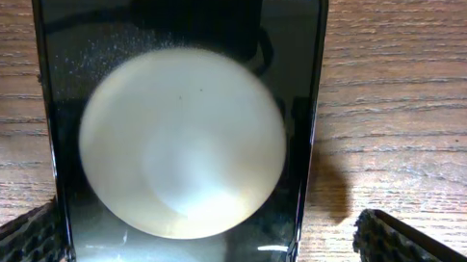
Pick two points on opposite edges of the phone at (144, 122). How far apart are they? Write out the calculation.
True size ≈ 7.1 cm
Edge pixels: (48, 122), (313, 122)
Size in pixels = 313 - 48 = 265 px
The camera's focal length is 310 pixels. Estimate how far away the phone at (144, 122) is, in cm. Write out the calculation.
Distance from the camera = focal length · true size / size in pixels = 310 · 7.1 / 265 = 8.3 cm
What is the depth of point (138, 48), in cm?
7.8
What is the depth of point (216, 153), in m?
0.086
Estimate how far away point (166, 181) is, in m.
0.087
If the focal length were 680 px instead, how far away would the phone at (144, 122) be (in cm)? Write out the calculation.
Distance from the camera = focal length · true size / size in pixels = 680 · 7.1 / 265 = 18.2 cm
